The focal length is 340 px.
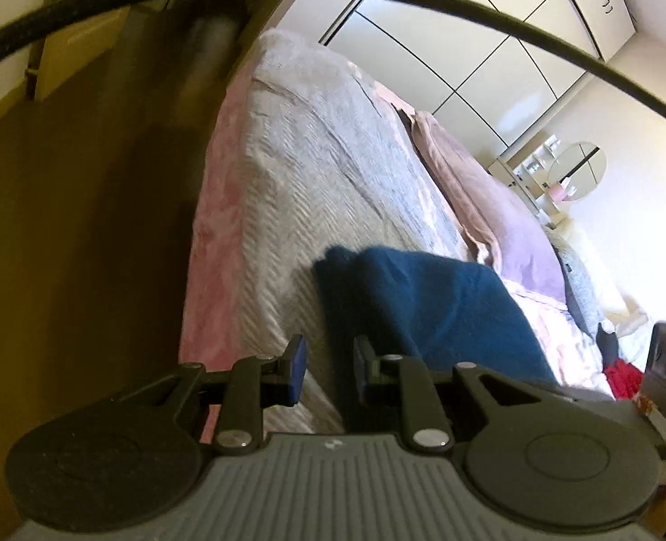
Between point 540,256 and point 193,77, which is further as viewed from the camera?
point 193,77

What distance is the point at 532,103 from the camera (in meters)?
2.037

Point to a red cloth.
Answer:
(623, 379)

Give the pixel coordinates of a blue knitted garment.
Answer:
(434, 307)

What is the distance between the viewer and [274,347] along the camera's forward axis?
204 millimetres

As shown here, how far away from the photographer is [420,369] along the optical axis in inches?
3.63

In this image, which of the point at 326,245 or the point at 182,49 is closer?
the point at 326,245

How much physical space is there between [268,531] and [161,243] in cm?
96.8

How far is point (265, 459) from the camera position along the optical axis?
0.181ft

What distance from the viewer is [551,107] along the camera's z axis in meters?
2.097

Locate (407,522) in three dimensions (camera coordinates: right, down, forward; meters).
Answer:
(0.011, 0.039, 0.040)

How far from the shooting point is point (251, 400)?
76 millimetres

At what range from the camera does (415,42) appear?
5.269 feet

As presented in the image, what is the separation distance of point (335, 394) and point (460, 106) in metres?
2.339

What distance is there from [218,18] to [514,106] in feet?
8.325

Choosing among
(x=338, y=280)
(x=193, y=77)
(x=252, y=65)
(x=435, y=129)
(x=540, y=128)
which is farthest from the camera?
(x=540, y=128)

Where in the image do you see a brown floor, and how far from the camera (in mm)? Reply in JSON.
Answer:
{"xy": [69, 244], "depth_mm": 673}

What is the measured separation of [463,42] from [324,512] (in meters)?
2.297

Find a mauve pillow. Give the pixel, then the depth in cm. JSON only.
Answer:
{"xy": [511, 217], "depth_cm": 60.6}

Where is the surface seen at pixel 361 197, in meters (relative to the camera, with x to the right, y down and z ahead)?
(0.031, -0.080, 0.363)

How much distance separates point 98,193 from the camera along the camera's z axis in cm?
80.6

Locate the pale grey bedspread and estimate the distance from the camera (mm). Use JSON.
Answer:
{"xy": [303, 172], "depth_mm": 320}
